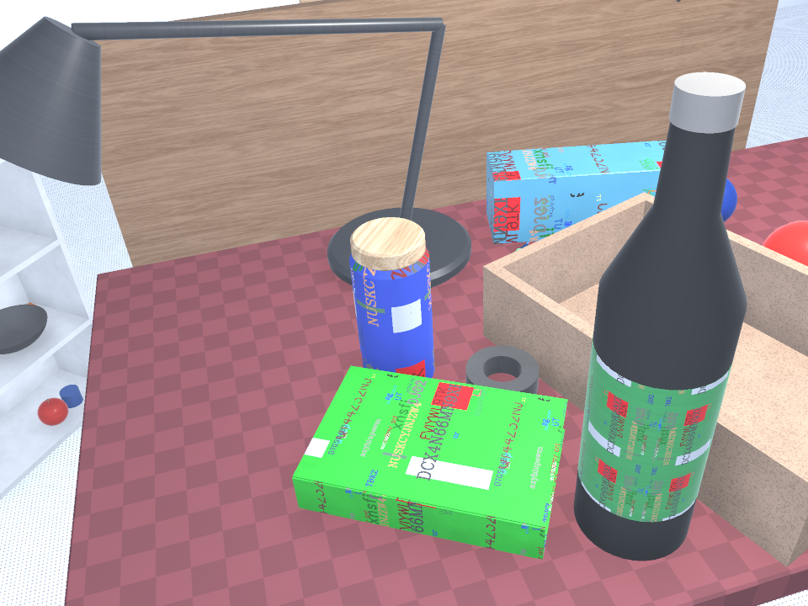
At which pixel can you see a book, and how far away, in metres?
[437,459], 0.518 metres

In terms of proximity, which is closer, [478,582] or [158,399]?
[478,582]

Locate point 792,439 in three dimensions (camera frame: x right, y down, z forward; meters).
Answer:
(0.287, 0.101, 0.551)

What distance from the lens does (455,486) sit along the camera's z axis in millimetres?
498

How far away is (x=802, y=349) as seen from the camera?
624 mm

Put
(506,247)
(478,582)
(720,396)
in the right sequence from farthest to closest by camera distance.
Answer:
(506,247), (478,582), (720,396)

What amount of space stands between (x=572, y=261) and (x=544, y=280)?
35 mm

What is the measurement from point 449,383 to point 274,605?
0.205 meters

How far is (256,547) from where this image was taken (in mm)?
508

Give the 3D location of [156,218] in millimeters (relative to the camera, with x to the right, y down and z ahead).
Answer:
(-357, -122, 1080)

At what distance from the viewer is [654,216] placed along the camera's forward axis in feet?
1.216

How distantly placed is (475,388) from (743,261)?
26.5 cm

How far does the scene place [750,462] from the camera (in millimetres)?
463

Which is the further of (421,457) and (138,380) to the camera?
(138,380)

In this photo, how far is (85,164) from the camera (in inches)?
21.09

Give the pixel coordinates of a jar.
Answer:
[393,296]

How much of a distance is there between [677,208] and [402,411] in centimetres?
27.2

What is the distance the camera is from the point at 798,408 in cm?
57.6

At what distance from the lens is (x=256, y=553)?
504mm
